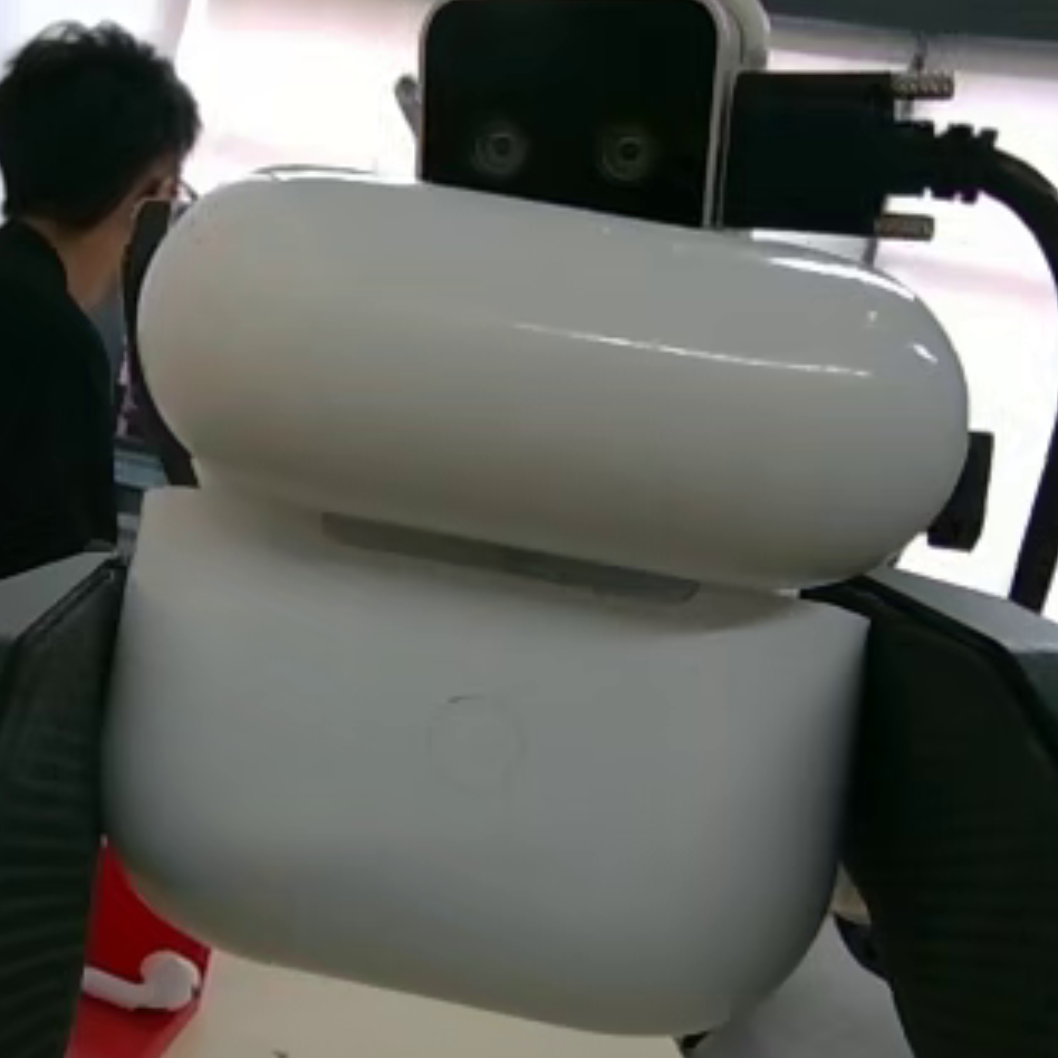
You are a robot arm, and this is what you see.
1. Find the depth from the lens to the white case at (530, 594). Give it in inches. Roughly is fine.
Around 3 in.
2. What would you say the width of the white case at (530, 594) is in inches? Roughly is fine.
Around 2 in.
